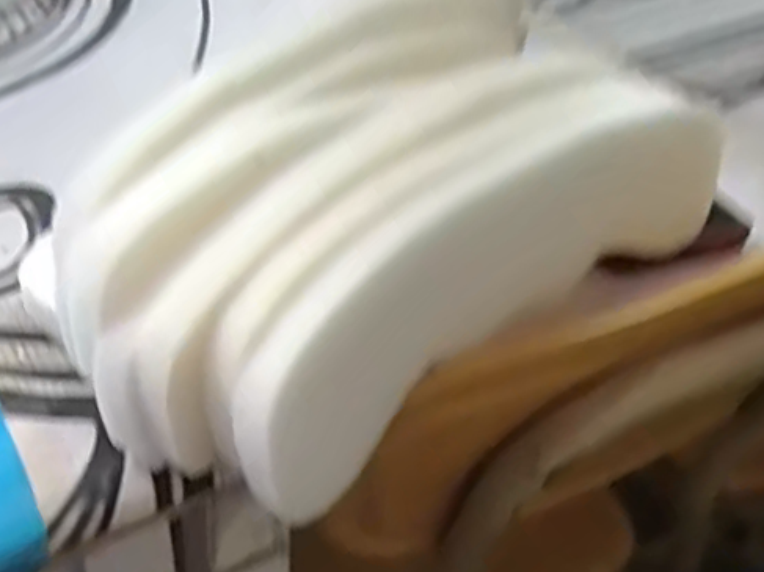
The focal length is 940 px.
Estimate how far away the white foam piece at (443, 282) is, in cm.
36.1
